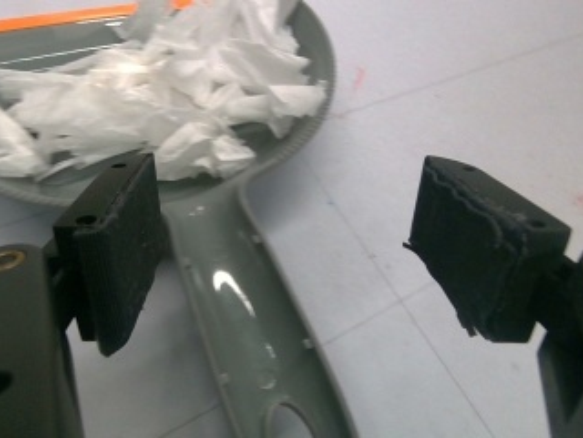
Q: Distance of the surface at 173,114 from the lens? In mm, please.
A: 148 mm
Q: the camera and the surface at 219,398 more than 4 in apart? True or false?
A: true
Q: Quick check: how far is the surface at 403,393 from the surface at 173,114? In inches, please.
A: 5.1 in
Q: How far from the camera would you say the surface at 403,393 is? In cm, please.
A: 13.8 cm
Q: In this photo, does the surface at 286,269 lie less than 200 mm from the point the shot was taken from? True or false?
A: true
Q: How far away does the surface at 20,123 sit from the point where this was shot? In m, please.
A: 0.144 m
